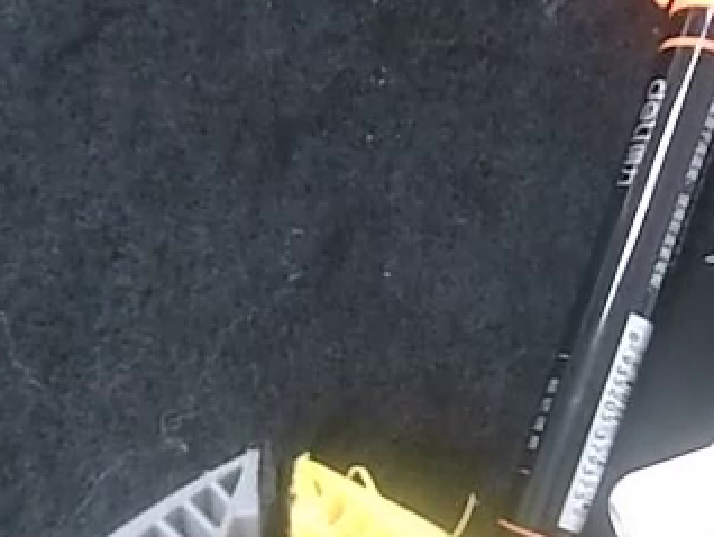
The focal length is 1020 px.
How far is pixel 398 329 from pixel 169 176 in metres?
0.038

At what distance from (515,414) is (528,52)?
0.051 meters

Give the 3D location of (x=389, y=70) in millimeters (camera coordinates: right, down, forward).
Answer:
(5, -28, 146)

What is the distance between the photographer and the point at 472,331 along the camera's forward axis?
0.141 metres

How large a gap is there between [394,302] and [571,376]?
0.026 m

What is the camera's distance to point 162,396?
14.0 centimetres

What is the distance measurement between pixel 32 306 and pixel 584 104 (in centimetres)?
8.2

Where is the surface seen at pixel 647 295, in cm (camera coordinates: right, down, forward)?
(3.8, 0.4, 13.3)

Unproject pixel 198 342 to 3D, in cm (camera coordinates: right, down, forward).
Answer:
(-2.2, 1.0, 14.1)

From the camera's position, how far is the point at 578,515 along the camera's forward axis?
0.130m

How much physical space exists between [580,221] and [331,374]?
4.1 cm

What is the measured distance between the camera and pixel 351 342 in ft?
0.461

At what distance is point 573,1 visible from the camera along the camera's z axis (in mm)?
147

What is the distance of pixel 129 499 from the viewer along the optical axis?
13.8 centimetres

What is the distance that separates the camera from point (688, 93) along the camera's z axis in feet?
0.445

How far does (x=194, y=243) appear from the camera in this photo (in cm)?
14.3

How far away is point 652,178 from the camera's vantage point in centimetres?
13.5

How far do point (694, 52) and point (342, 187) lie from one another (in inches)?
1.98
